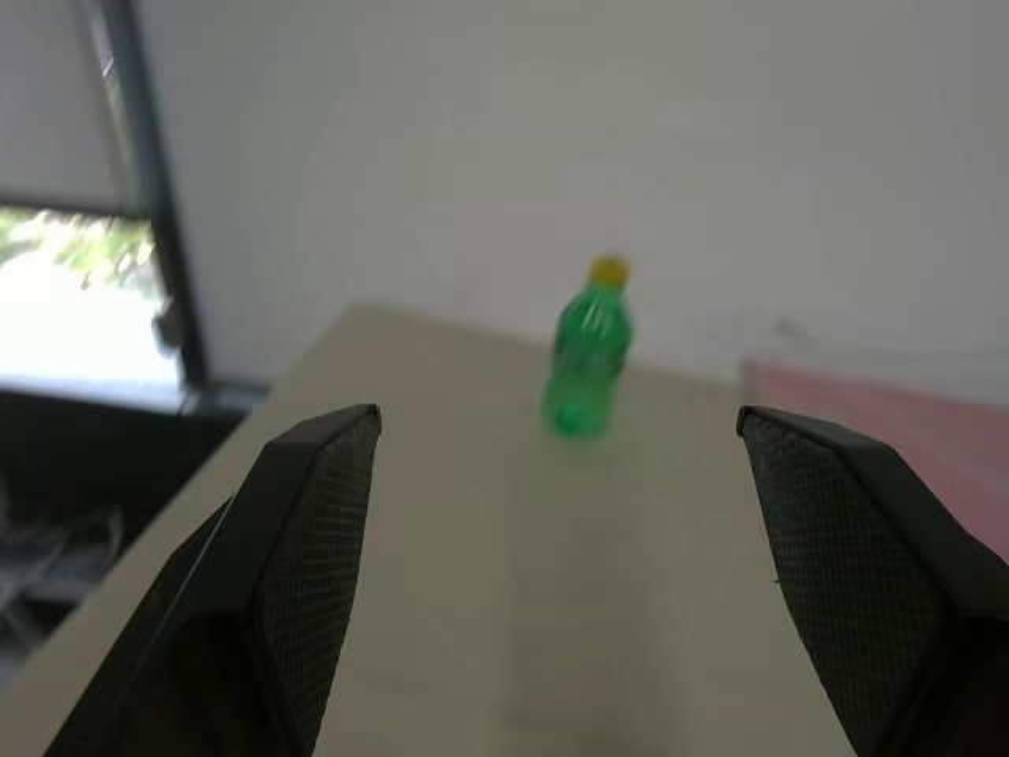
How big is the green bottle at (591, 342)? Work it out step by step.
True size ≈ 16.3 cm
Edge pixels: (568, 436), (613, 255)
Size in the image = √((613 − 568)² + (436 − 255)²) = 187 px
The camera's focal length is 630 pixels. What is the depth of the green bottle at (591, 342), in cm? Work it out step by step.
Depth = focal length × true size ÷ size in the image = 630 × 16.3 ÷ 187 = 54.9 cm
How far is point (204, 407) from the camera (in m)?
0.88
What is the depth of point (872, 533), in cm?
6.9
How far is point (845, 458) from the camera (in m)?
0.07
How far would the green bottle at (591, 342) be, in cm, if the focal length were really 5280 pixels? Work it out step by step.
Depth = focal length × true size ÷ size in the image = 5280 × 16.3 ÷ 187 = 460.2 cm
